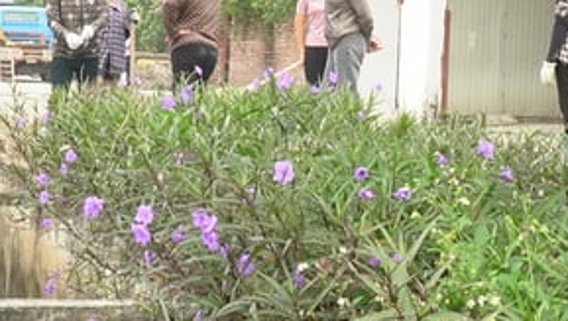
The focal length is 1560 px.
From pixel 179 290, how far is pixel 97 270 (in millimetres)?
901

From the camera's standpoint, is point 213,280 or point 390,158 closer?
point 213,280

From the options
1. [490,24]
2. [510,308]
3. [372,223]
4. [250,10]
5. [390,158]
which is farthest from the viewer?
[250,10]

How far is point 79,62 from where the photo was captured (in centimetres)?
1070

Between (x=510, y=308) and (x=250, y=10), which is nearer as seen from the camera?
(x=510, y=308)

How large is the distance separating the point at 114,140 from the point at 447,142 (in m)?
1.40

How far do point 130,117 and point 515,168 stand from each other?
1.87m

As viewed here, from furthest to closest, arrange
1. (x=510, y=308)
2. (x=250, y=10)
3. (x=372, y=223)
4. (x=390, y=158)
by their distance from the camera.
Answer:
1. (x=250, y=10)
2. (x=390, y=158)
3. (x=372, y=223)
4. (x=510, y=308)

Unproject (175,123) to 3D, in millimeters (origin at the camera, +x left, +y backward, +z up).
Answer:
(413, -6022, 143)

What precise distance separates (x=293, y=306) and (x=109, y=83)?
6767 millimetres

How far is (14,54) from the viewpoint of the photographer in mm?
36223

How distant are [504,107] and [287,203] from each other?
1768cm

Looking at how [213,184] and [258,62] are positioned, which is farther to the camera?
[258,62]

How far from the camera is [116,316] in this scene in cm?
459

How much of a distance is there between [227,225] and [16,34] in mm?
41968

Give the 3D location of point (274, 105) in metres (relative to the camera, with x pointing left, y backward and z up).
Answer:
(0.04, -6.74, 0.24)

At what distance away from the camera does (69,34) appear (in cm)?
1045

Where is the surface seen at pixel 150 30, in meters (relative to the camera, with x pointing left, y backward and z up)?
(2.99, -35.36, 2.92)

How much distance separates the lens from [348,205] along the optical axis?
4.11m

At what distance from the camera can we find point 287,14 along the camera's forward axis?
2865cm

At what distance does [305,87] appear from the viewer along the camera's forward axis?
7108 mm

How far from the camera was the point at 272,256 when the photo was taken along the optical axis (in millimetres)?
4128

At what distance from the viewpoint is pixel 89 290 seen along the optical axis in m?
5.40
